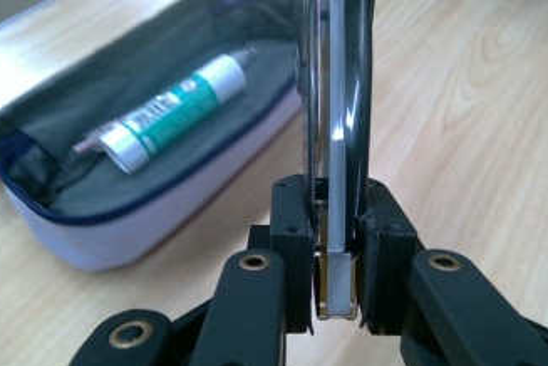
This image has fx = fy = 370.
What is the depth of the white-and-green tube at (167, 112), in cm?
23.0
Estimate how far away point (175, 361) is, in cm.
6.3
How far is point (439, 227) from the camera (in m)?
0.175
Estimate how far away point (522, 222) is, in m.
0.171
